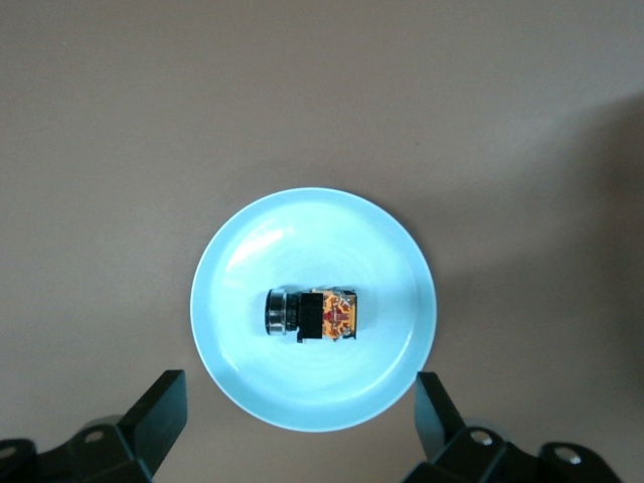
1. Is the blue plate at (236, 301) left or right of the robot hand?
Left
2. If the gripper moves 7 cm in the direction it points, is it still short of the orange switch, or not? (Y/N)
Y
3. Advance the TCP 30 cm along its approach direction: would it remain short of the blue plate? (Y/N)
N
